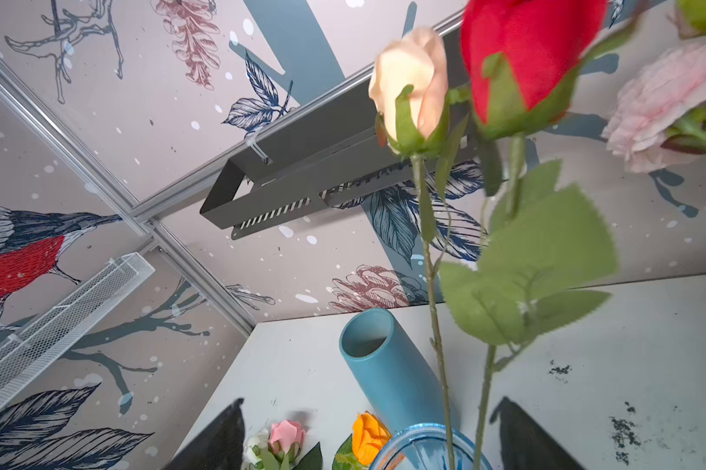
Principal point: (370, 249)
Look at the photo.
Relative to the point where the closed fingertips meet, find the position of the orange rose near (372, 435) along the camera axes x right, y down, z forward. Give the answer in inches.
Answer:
(0.0, 7.9, 12.8)
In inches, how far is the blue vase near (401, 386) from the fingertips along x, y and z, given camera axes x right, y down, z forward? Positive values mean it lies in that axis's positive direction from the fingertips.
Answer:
(1.3, 3.7, 9.2)
